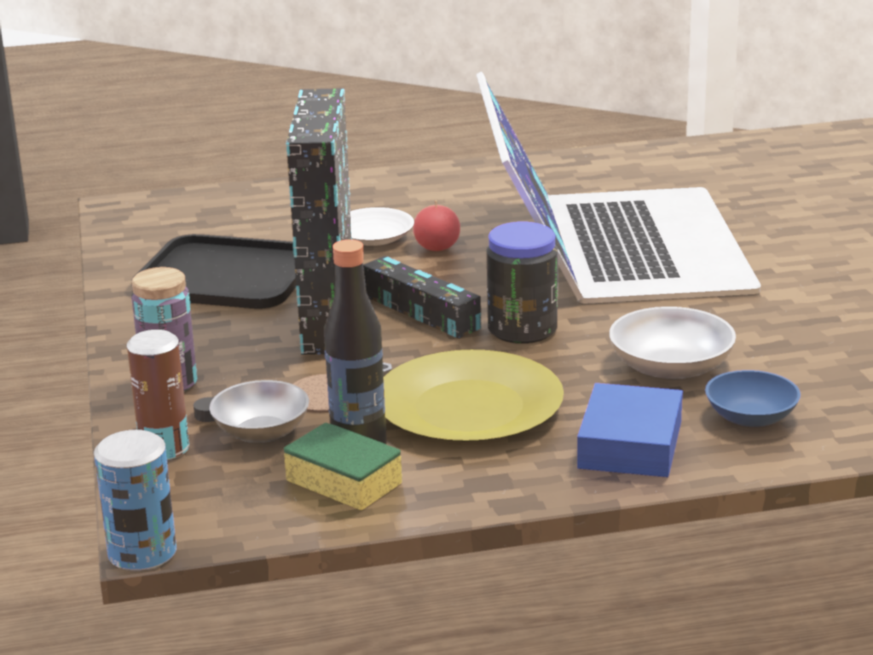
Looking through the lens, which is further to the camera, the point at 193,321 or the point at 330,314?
the point at 193,321

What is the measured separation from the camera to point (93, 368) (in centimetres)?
203.2

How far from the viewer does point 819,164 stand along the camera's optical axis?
2.558 metres

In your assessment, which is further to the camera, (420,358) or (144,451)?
(420,358)

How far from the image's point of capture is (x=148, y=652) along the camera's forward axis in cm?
294.0

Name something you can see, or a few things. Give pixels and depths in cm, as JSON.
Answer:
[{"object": "bowl", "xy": [259, 409], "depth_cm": 191.1}]

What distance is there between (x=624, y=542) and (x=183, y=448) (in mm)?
1523

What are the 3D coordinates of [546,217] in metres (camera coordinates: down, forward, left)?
(-0.141, 2.200, -0.141)

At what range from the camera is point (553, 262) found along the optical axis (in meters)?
2.025

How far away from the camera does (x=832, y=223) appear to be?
2.358 meters

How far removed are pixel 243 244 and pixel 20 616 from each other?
3.472 ft

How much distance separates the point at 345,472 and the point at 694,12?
7.595 feet

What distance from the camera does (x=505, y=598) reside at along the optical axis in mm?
3053

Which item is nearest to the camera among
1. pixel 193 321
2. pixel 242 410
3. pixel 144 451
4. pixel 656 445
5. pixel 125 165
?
pixel 144 451

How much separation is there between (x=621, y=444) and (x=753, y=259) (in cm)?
57.6

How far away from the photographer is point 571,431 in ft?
6.115

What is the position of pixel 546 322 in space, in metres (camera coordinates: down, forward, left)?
(-0.006, 2.049, -0.131)

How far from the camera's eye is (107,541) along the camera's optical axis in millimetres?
1646
